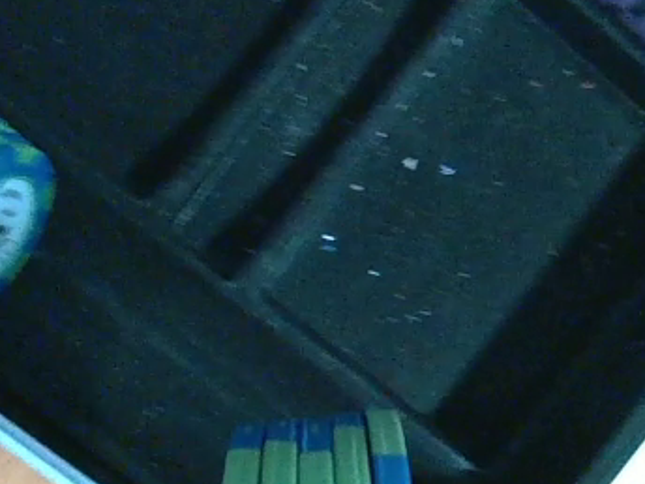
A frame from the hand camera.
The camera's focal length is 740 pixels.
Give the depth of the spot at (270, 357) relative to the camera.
approximately 16 cm
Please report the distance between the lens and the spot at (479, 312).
approximately 18 cm
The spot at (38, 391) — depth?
approximately 16 cm
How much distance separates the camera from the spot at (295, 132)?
approximately 17 cm
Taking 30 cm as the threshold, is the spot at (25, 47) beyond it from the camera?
no
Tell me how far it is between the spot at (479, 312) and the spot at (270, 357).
approximately 5 cm
